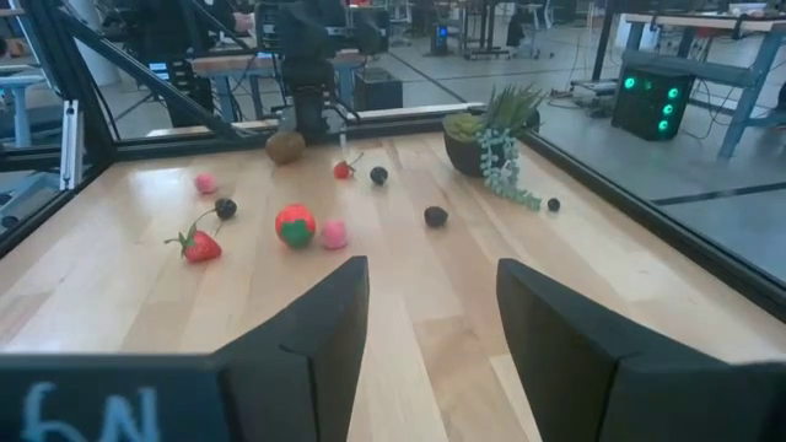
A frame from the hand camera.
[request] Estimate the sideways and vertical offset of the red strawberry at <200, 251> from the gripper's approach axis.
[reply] left: 20.4 cm and down: 11.6 cm
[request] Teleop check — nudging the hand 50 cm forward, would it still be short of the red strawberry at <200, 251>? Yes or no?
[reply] no
